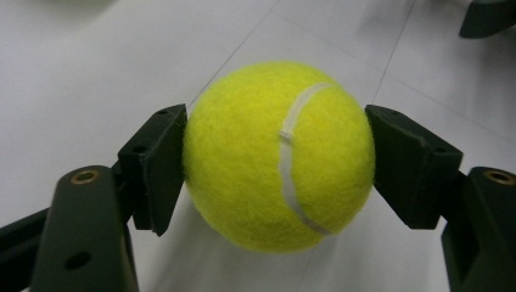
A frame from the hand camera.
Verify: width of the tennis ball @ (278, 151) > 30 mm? Yep.
